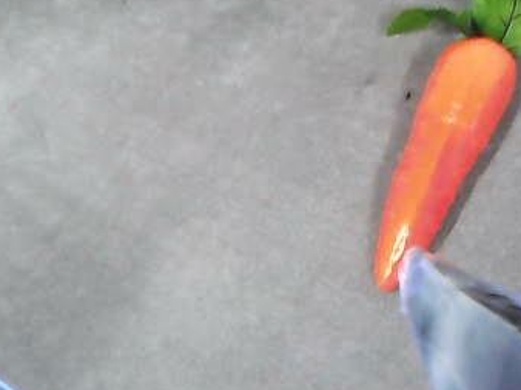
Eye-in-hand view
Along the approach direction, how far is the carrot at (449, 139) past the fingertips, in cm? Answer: About 21.1 cm.
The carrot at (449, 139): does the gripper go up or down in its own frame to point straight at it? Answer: Go down.
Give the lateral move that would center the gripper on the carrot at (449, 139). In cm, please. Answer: It's 14.1 cm right.
